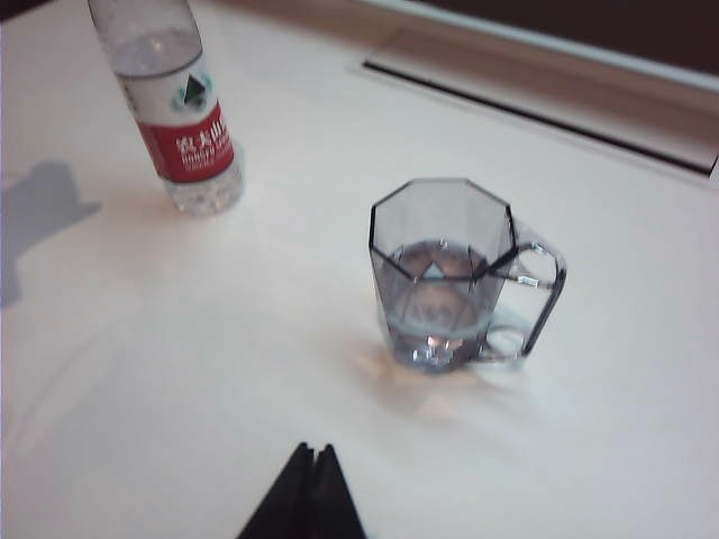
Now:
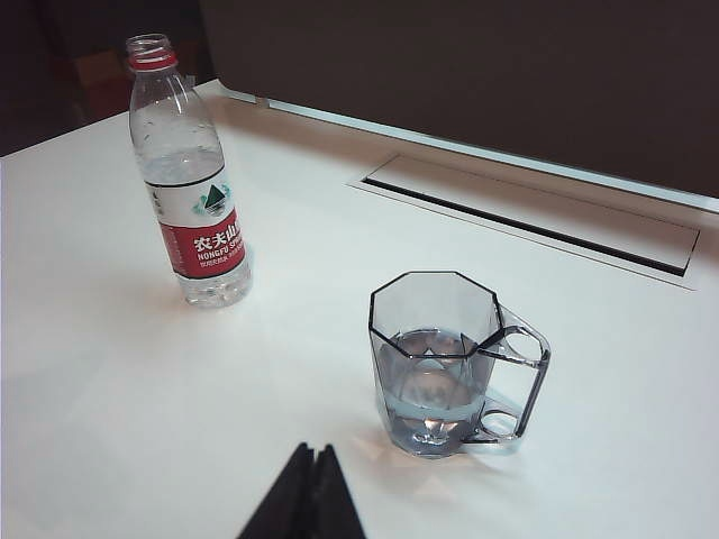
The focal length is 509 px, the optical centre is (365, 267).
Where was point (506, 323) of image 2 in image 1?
[519, 240]
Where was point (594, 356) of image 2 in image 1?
[609, 266]
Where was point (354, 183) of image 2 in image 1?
[353, 67]
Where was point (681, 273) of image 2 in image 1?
[707, 173]
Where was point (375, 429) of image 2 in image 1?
[377, 346]
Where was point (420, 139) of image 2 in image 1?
[426, 14]
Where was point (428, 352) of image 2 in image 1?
[432, 266]
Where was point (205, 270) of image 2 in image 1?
[190, 174]
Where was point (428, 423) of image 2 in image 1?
[431, 342]
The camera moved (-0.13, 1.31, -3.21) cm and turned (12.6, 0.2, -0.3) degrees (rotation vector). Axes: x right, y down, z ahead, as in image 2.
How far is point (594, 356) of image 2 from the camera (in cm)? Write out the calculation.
In image 1: (609, 266)
Lens distortion: small
With the camera's turn undone = (609, 266) rotated by (-12.6, -0.2, 0.3) degrees = (612, 381)
Disparity in y = 381 − 356 = 25 px
Pixels from centre = 381 − 267 = 114 px
Depth = (focal length × move down − pixels from centre × move ahead) / disparity = (509 × 1.31 − 114 × (-3.21)) / 25 = (666.79 − (-365.94)) / 25 = 1032.73 / 25 = 41.3 cm
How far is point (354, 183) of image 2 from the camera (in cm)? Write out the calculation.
In image 1: (353, 67)
Lens distortion: small
With the camera's turn undone = (353, 67) rotated by (-12.6, -0.2, 0.3) degrees = (353, 188)
Disparity in y = 188 − 183 = 5 px, too small to triangulate
Estimated depth ≈ 65.9 cm
